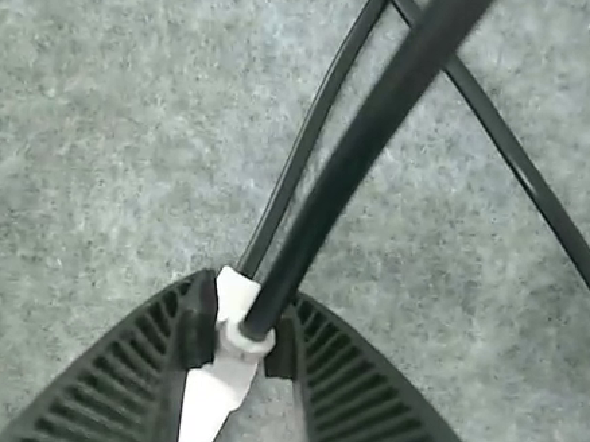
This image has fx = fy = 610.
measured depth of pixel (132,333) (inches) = 4
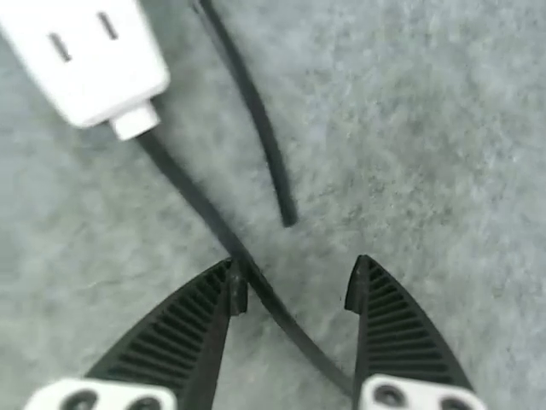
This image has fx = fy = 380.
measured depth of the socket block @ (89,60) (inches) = 4
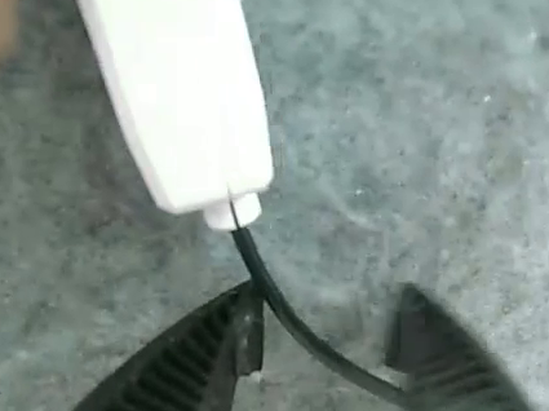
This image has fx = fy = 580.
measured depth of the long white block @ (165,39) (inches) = 3
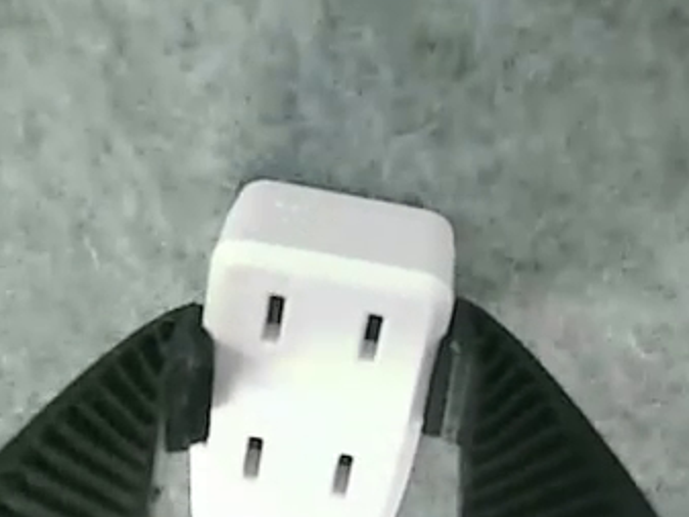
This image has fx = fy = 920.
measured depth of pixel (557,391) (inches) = 4
